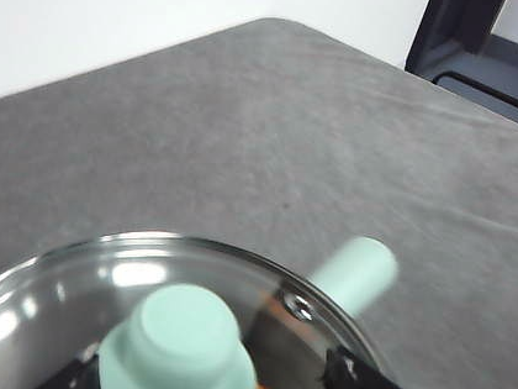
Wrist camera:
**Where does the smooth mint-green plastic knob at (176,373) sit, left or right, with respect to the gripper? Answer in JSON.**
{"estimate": "left"}

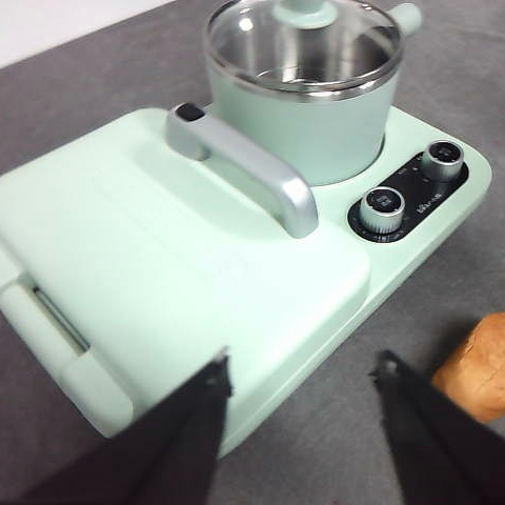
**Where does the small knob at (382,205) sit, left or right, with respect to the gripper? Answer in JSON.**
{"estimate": "right"}

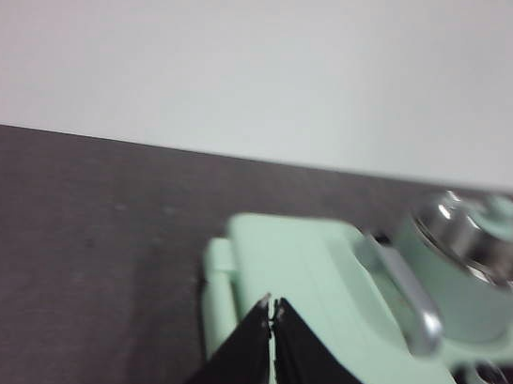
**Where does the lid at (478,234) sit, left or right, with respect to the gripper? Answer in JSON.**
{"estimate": "right"}

